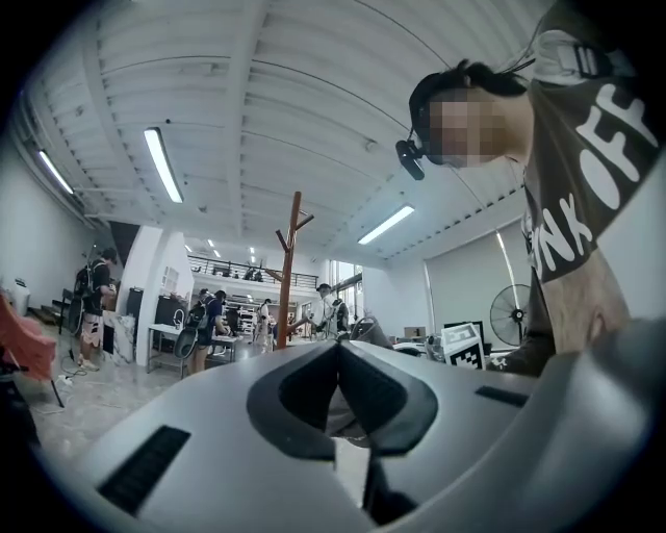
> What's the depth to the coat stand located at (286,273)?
From the viewpoint of this photo, the coat stand located at (286,273) is 0.56 meters away.
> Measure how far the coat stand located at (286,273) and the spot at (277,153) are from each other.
The direct distance between the coat stand located at (286,273) and the spot at (277,153) works out to 1.75 meters.
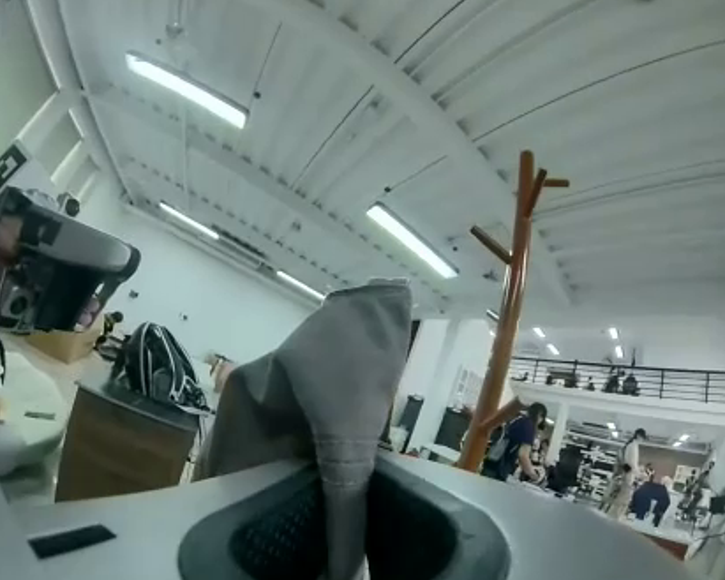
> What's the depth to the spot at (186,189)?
From the viewpoint of this photo, the spot at (186,189) is 3.67 meters away.
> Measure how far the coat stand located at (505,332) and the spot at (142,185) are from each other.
The direct distance between the coat stand located at (505,332) and the spot at (142,185) works out to 5.94 meters.
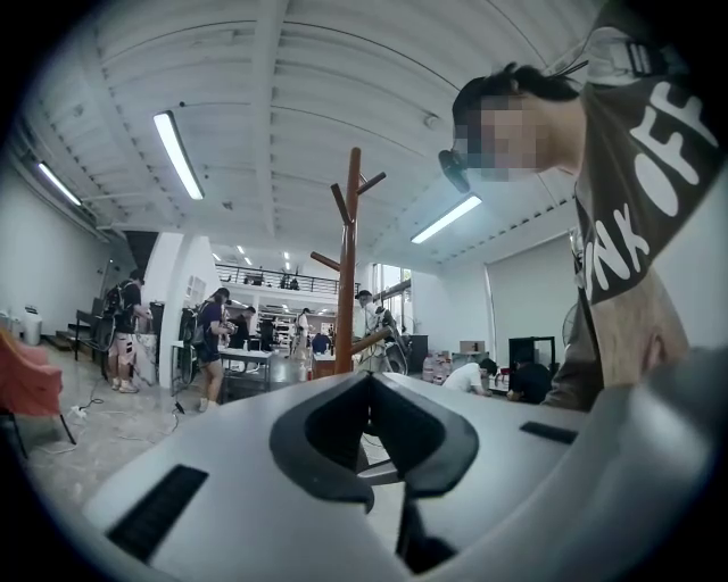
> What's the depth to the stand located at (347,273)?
From the viewpoint of this photo, the stand located at (347,273) is 0.36 meters away.
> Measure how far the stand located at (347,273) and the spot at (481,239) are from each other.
The direct distance between the stand located at (347,273) and the spot at (481,239) works out to 3.66 meters.
